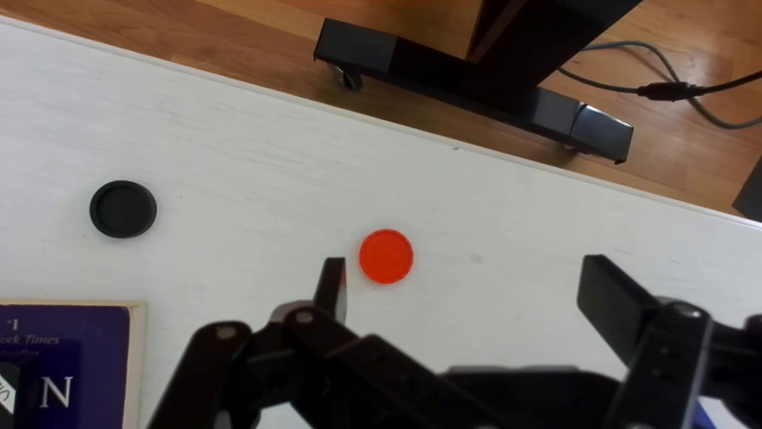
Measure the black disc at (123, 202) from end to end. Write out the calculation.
Real span ≈ 3.1 cm
Opposite edges: (123, 180), (123, 238)
Apparent span = 238 - 180 = 58 px
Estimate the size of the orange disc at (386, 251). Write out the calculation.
Real span ≈ 3.2 cm
Opposite edges: (386, 229), (386, 283)
Apparent span = 283 - 229 = 54 px
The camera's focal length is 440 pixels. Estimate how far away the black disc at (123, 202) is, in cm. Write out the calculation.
Distance = focal length · real span / apparent span = 440 · 3.1 / 58 = 23.5 cm
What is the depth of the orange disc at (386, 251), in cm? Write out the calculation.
Distance = focal length · real span / apparent span = 440 · 3.2 / 54 = 26.1 cm
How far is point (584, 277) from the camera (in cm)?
15.7
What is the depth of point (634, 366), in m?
0.089
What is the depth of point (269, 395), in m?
0.113
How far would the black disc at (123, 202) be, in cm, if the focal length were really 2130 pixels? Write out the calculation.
Distance = focal length · real span / apparent span = 2130 · 3.1 / 58 = 113.8 cm
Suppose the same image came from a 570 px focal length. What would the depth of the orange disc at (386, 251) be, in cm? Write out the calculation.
Distance = focal length · real span / apparent span = 570 · 3.2 / 54 = 33.8 cm
